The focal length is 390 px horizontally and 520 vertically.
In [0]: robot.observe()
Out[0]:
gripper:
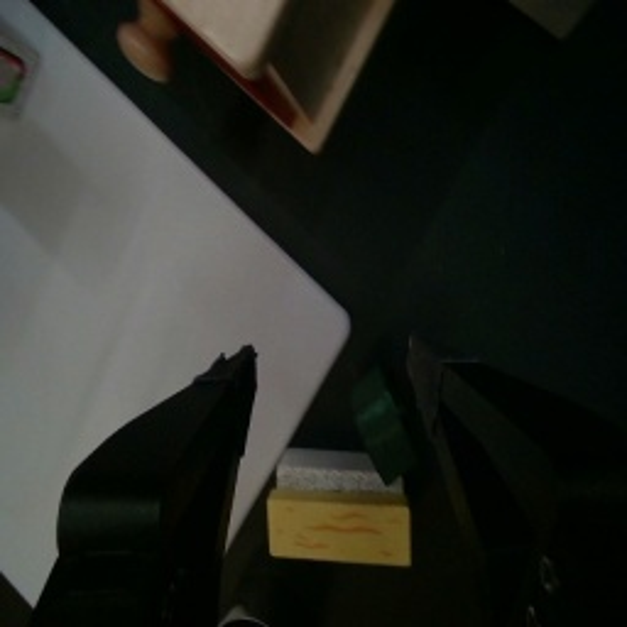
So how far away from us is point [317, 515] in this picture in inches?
Approximately 7.7 inches
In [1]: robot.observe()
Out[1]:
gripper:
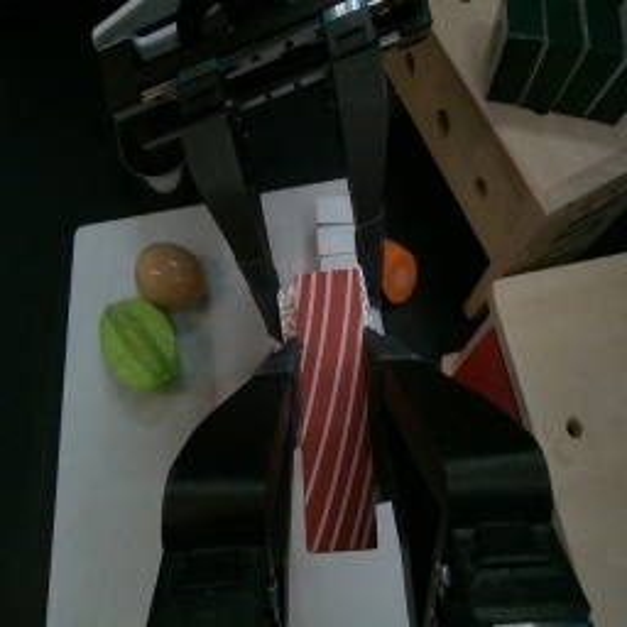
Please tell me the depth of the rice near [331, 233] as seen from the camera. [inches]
Approximately 12.9 inches
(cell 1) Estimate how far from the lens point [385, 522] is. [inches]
Approximately 10.8 inches
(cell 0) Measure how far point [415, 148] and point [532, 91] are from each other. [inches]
Approximately 2.1 inches
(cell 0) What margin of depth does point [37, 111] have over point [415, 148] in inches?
Approximately 1.7 inches
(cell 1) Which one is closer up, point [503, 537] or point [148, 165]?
Point [503, 537]
